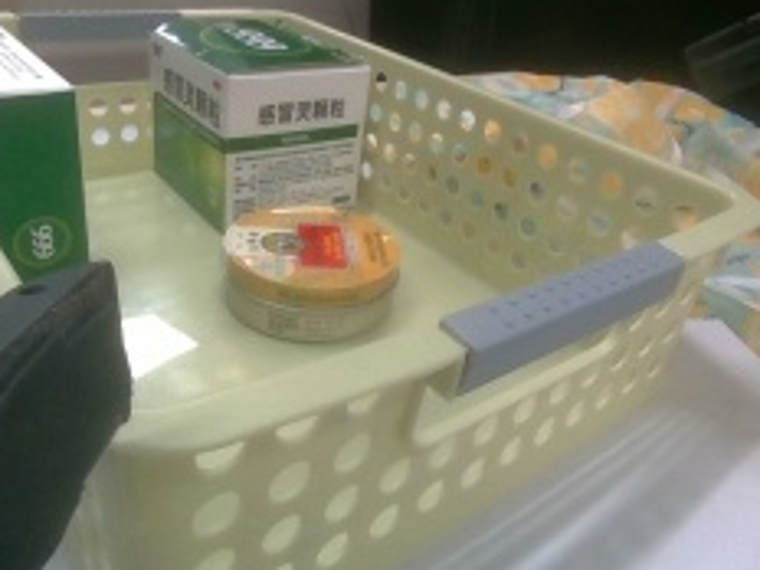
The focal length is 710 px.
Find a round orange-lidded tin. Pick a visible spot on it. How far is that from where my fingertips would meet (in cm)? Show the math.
Where the fingertips would meet: pixel (448, 283), depth ≈ 11.2 cm
Round orange-lidded tin: pixel (316, 273), depth ≈ 26.3 cm
Forward = object depth - fingertip depth = 26.3 - 11.2 = 15.1 cm
Right of the fingertips ≈ -3.4 cm
Down from the fingertips ≈ 0.5 cm
Straight-line distance = sqrt(forward^2 + right^2 + down^2) = sqrt(15.1^2 + (-3.4)^2 + 0.5^2) = 15.5 cm
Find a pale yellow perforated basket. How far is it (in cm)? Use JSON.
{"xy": [542, 224], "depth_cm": 28.7}
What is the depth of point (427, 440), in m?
0.16
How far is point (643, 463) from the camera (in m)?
0.23
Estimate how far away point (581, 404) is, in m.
0.21
